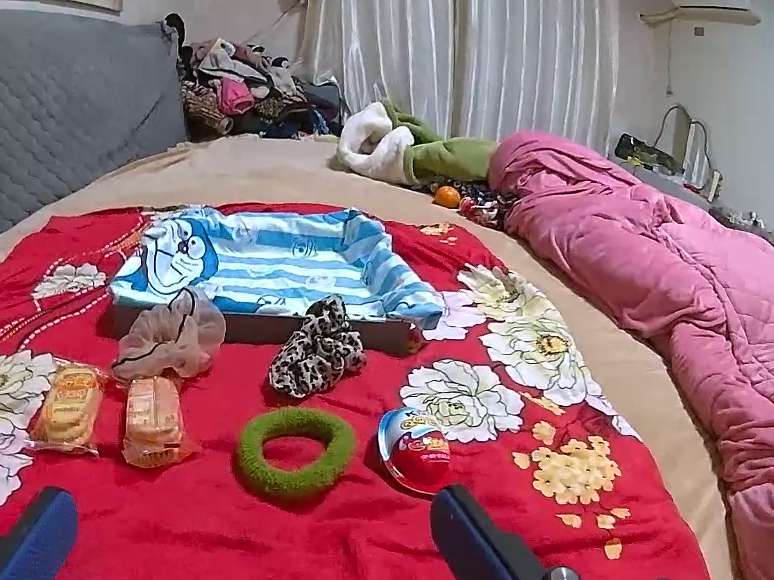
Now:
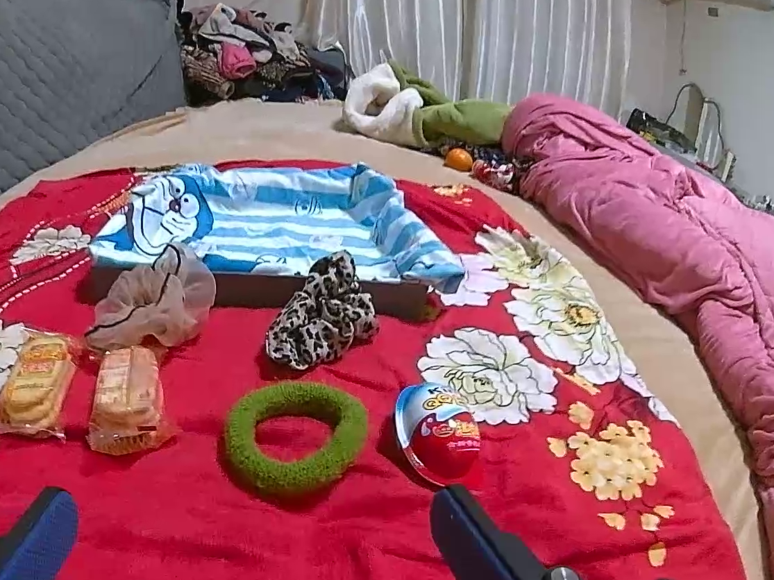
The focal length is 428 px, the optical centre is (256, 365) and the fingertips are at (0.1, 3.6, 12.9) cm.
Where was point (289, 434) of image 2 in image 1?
[290, 450]
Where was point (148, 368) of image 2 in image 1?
[171, 396]
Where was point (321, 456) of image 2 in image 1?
[316, 466]
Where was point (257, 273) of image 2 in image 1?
[261, 313]
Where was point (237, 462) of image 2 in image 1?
[248, 472]
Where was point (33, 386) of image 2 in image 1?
[70, 410]
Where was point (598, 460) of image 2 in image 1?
[558, 470]
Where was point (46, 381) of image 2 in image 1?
[81, 406]
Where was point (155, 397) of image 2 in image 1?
[177, 420]
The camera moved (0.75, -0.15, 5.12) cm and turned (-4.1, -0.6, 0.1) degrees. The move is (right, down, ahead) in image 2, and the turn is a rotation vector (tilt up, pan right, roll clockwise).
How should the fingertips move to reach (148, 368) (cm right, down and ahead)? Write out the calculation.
Same point in image 1: (171, 396)
Lens distortion: small
Without the rotation = (171, 396) rotated by (4.1, 0.6, -0.1) degrees = (176, 365)
Parallax in x = 176 - 148 = 28 px
Pixels from centre = 176 - 256 = -80 px
Depth = (focal length * move right - pixels from centre * move ahead) / parallax = (428 * 0.75 - (-80) * 5.12) / 28 = (321 - (-409.6)) / 28 = 730.6 / 28 = 26.1 cm
Right of the camera = (x - centre x) * depth / focal length = (148 - 256) * 26.1 / 428 = -6.6 cm
Down from the camera = (y - centre y) * depth / focal length = (368 - 365) * 26.1 / 428 = 0.2 cm
Offset = (right, down, depth) - fingertips = (-6.6, 0.2, 26.1) - (0.1, 3.6, 12.9) = (-6.7, -3.4, 13.2) cm
Would the fingertips close on that exact spot? no
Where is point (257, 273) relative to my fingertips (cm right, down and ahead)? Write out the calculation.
Same point in image 1: (261, 313)
Lens distortion: small
Without the rotation = (261, 313) rotated by (4.1, 0.6, -0.1) degrees = (265, 282)
Parallax in y = 282 - 273 = 9 px, too small to triangulate
Depth: about 34.7 cm
Right of the camera: about 0.1 cm
Down from the camera: about -7.7 cm
Offset = (right, down, depth) - fingertips = (0.1, -7.7, 34.7) - (0.1, 3.6, 12.9) = (0.0, -11.3, 21.8) cm
Would the fingertips close on that exact spot? no
